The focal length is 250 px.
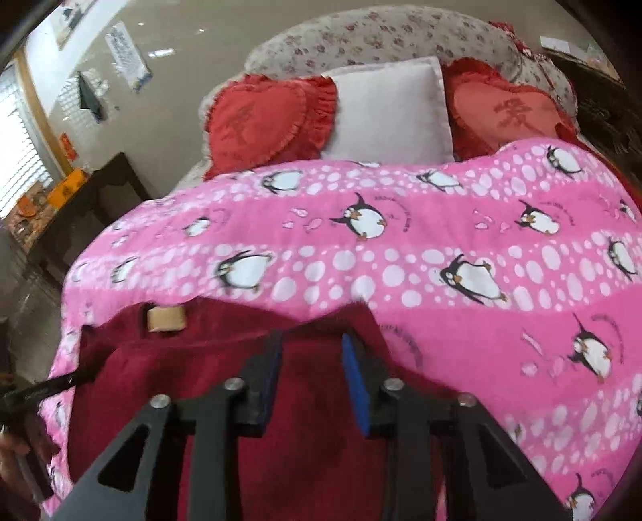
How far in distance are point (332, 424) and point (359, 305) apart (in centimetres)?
7.2

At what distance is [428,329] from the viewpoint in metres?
0.135

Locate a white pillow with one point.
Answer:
(393, 108)

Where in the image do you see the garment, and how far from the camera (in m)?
[313,420], 0.112 m

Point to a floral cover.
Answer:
(381,36)

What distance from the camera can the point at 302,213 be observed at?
246 millimetres

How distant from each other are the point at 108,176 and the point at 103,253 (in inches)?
54.49

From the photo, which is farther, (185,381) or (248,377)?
(185,381)

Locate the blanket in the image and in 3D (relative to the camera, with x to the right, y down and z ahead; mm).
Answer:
[481, 280], at (129, 5, 152)

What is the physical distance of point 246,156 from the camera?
54.3 cm

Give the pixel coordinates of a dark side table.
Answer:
[92, 200]

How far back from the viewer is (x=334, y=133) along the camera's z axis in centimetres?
47.9

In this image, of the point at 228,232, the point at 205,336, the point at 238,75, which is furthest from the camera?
the point at 238,75

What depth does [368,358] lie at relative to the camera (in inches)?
3.77

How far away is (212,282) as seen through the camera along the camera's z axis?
8.12 inches

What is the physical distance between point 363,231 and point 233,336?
14.1 centimetres

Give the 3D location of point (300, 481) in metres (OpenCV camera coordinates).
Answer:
(-0.005, 0.104, 0.091)

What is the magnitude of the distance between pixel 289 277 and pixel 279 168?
7.54 inches

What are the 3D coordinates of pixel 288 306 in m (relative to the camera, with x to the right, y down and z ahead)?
(-0.015, 0.023, 0.177)

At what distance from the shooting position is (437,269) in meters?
0.168

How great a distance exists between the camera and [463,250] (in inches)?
6.89

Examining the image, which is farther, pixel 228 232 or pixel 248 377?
pixel 228 232
